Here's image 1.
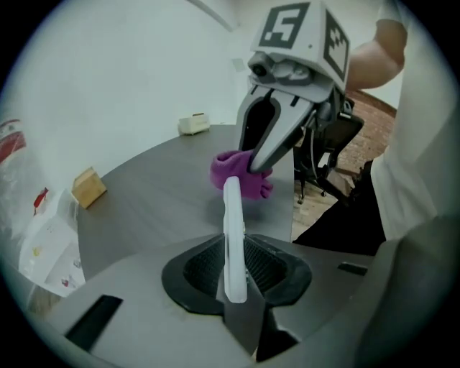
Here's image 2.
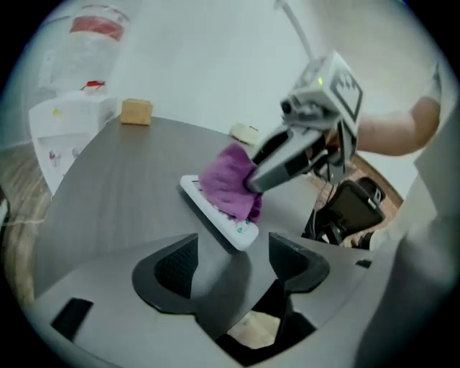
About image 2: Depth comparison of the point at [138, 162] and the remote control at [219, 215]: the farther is the point at [138, 162].
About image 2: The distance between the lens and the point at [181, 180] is 14.6 cm.
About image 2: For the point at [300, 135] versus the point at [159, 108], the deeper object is the point at [159, 108].
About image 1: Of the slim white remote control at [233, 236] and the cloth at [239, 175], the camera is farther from the cloth.
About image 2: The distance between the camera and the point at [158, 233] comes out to 9.5 cm.
